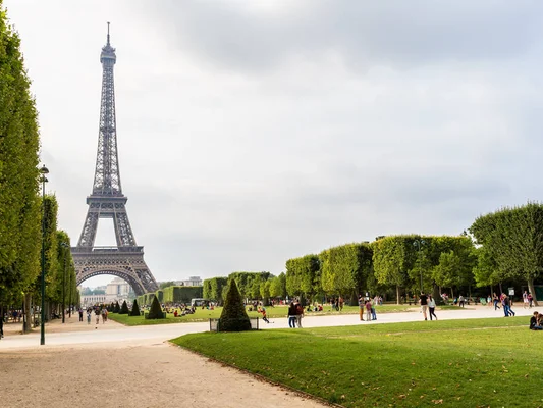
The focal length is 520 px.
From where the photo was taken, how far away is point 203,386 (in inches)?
510

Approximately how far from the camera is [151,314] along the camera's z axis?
171 ft

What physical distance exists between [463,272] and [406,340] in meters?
55.8

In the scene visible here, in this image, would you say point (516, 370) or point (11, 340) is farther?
point (11, 340)

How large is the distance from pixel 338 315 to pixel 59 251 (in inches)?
1458

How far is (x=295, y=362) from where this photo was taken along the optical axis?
47.2ft

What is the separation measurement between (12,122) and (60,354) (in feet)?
33.3

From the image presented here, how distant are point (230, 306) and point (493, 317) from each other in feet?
56.8

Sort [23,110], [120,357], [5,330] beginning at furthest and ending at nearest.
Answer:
[5,330]
[23,110]
[120,357]

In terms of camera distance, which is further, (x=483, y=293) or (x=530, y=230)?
(x=483, y=293)

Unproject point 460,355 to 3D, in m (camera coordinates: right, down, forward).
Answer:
(4.60, 3.67, 12.55)

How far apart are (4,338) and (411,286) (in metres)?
52.1

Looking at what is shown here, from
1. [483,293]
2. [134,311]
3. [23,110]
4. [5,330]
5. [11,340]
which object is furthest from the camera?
[483,293]

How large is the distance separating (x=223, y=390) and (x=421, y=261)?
5824cm

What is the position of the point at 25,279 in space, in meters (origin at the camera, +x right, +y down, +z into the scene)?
(-11.90, 3.68, 25.28)

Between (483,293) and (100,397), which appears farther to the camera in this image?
(483,293)

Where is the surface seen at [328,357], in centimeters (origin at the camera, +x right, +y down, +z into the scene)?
(154, 415, 1403)

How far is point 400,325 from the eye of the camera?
27.8 m

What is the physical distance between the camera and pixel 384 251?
7168 cm

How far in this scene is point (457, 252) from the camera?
73.1m

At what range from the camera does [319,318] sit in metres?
45.0

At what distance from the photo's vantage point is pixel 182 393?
12011 mm

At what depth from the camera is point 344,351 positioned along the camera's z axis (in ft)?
48.1
